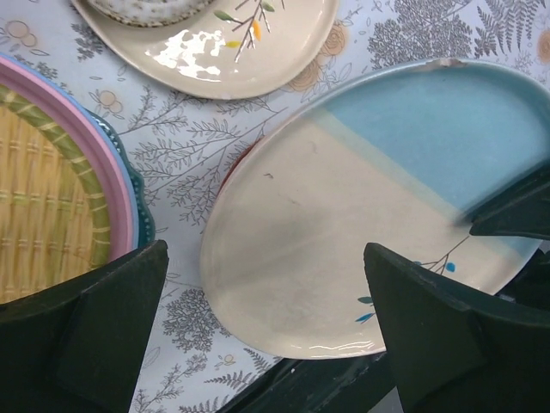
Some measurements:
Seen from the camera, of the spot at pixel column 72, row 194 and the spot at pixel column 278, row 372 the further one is the spot at pixel column 278, row 372.
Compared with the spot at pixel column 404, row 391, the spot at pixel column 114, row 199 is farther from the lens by 9.5 cm.
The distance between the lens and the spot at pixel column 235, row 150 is 27.2 cm.
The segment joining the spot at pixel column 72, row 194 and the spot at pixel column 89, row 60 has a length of 9.3 cm.
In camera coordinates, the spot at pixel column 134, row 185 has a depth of 21.9 cm.
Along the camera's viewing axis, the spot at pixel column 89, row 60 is 22.1 cm out.
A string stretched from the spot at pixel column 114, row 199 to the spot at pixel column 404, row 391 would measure 17.8 cm.
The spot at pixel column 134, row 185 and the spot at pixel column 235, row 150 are 8.7 cm apart.
